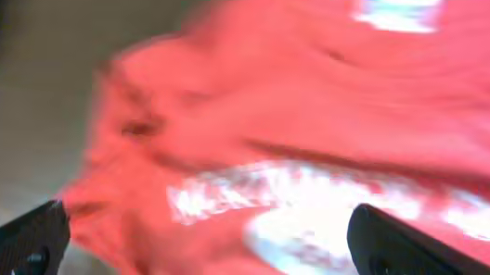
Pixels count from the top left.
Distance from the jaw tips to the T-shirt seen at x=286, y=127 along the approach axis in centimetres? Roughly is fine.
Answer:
15
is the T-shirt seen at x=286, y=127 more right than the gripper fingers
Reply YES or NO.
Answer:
YES.
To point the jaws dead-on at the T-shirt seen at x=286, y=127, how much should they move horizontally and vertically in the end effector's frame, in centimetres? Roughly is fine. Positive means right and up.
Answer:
(6, -5)
